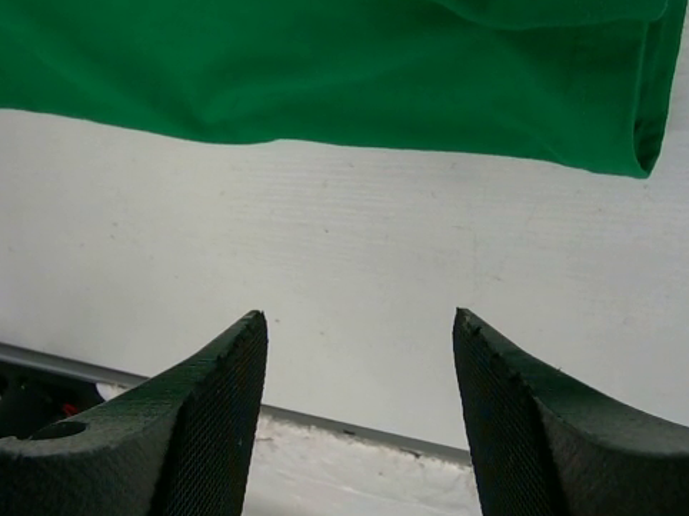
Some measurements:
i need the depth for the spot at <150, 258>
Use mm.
The distance between the lens and the spot at <150, 258> is 381 millimetres.
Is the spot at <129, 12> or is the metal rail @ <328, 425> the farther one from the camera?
Out of the spot at <129, 12> and the metal rail @ <328, 425>, the one further from the camera is the metal rail @ <328, 425>.
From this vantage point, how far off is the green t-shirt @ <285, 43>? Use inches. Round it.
The z-distance from the camera to the green t-shirt @ <285, 43> is 9 inches.
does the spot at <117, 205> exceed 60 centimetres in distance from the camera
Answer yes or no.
no
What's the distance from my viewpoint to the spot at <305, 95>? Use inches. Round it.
The spot at <305, 95> lies at roughly 10 inches from the camera.
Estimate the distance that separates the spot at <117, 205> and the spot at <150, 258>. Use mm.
The segment joining the spot at <117, 205> and the spot at <150, 258> has a length of 44 millimetres.
